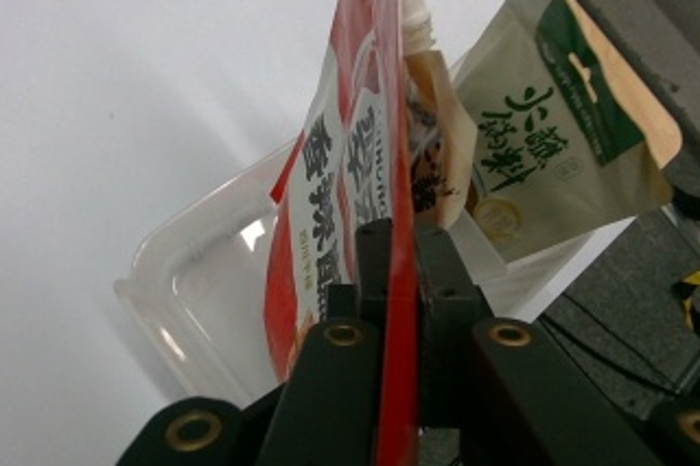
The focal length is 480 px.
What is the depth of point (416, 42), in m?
0.18
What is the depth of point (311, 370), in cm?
6.4
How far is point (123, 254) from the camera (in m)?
0.28
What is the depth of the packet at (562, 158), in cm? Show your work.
True size ≈ 12.1 cm
Edges: (472, 47), (612, 220)
Apparent size = √((612 - 472)² + (220 - 47)²) = 223 px
Depth = focal length × true size / apparent size = 480 × 12.1 / 223 = 26.0 cm
